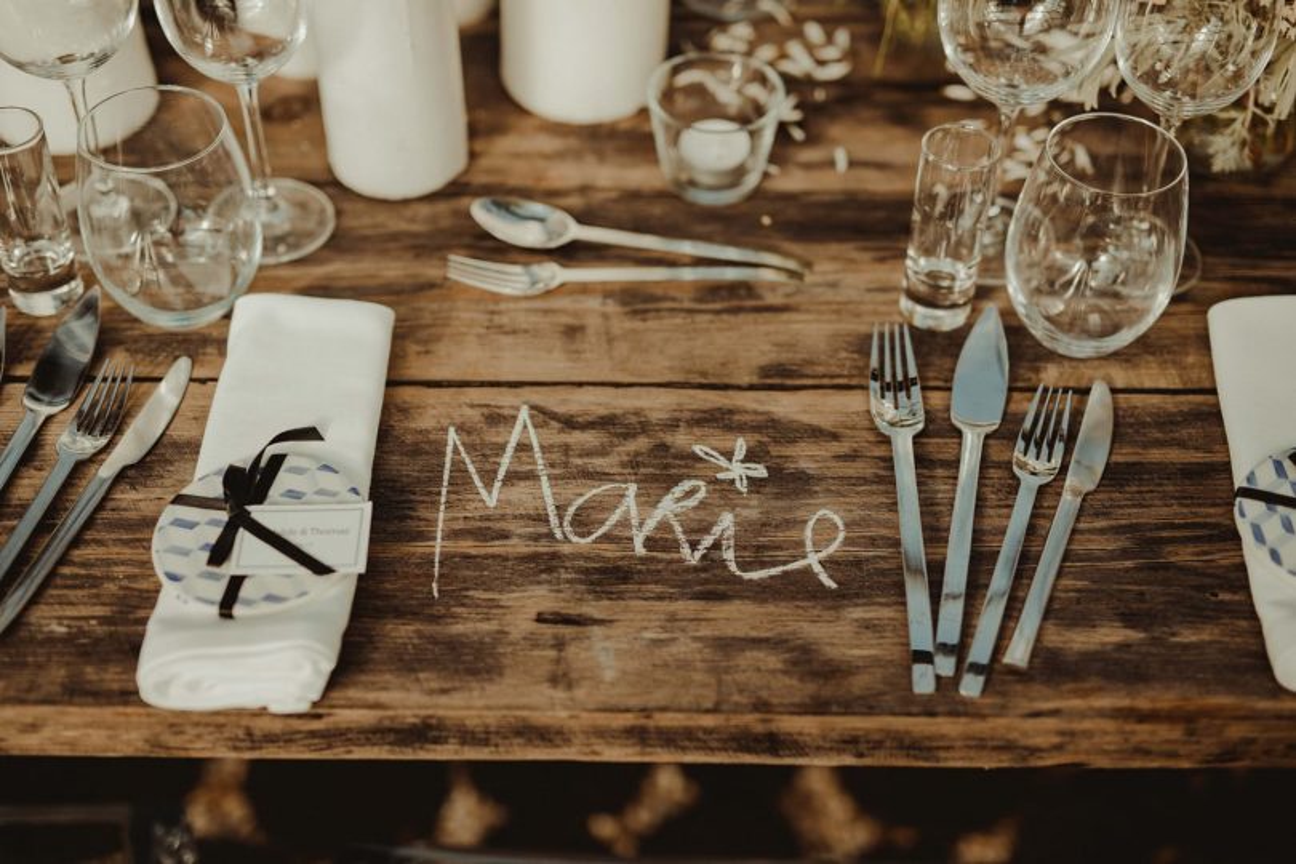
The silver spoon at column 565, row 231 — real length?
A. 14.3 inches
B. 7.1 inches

B

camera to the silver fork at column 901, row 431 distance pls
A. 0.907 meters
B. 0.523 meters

A

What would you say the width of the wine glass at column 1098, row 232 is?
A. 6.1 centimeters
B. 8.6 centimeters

B

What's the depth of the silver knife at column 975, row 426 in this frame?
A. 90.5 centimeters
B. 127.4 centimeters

A

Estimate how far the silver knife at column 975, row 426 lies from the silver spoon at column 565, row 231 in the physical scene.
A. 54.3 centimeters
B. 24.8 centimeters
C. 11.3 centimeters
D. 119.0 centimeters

B

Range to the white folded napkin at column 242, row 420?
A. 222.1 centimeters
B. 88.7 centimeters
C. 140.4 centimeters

B

